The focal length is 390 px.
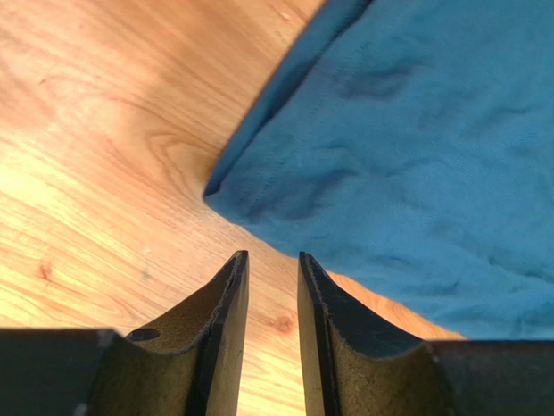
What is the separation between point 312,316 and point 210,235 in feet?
0.36

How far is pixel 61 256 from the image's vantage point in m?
0.18

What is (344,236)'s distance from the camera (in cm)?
22.2

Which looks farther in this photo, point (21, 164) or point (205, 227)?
point (205, 227)

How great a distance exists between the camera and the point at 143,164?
17.4cm

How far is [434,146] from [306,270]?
0.14 metres

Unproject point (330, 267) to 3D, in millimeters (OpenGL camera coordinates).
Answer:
(32, -35, -228)

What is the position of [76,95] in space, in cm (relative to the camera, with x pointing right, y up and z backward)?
(-8.2, 4.6, -15.6)

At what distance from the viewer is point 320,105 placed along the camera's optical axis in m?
0.19

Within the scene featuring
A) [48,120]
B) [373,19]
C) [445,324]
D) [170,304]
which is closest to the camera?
[48,120]

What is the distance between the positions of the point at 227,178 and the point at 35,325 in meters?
0.12

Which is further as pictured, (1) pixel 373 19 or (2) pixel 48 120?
(1) pixel 373 19

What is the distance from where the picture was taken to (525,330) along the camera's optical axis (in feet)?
0.96

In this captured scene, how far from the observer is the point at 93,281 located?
0.611ft

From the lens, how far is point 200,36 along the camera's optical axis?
162 mm

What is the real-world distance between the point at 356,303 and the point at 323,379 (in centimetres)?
2.4

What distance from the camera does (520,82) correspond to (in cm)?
22.2

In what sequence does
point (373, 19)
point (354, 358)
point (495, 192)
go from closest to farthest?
point (354, 358)
point (373, 19)
point (495, 192)

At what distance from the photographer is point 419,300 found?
26.1 centimetres

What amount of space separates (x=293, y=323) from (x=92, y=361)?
0.21 metres

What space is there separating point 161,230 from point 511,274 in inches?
9.79

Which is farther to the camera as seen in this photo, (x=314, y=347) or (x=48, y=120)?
(x=48, y=120)

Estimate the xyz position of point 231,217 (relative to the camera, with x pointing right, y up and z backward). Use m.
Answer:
(-0.023, -0.005, -0.195)
